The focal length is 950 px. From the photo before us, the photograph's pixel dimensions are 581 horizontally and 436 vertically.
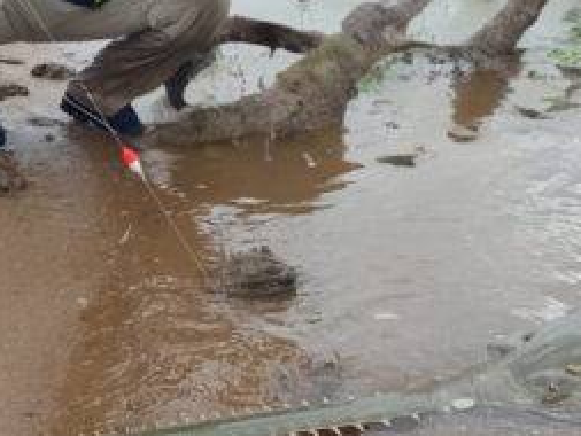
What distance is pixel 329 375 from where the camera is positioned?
2453mm

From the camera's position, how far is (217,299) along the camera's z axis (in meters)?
2.82

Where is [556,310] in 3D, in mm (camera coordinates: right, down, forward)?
(794, 278, 2783)

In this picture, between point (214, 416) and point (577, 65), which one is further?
point (577, 65)

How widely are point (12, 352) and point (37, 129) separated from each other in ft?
5.75

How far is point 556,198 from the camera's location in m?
3.54

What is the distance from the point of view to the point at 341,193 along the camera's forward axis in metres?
3.62

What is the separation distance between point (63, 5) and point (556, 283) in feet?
7.12

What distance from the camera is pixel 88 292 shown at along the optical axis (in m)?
2.83

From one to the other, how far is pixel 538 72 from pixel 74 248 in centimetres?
305

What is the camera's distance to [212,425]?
6.79 ft

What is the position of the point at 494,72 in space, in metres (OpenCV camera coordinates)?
(1.13, -0.81, 5.12)

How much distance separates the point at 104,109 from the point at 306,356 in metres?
1.83

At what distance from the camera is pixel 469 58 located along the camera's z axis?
5141 millimetres

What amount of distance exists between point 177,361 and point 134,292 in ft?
1.33

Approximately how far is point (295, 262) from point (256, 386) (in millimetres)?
729

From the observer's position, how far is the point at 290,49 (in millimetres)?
4665

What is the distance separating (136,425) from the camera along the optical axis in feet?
7.43

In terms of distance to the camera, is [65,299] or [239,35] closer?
[65,299]

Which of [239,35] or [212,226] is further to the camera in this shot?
[239,35]

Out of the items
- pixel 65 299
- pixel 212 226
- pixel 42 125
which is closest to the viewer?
pixel 65 299

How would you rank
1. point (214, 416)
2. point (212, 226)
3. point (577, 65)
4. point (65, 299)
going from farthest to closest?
point (577, 65) → point (212, 226) → point (65, 299) → point (214, 416)

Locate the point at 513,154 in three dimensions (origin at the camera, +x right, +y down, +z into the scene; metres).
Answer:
(0.95, -0.27, 3.97)
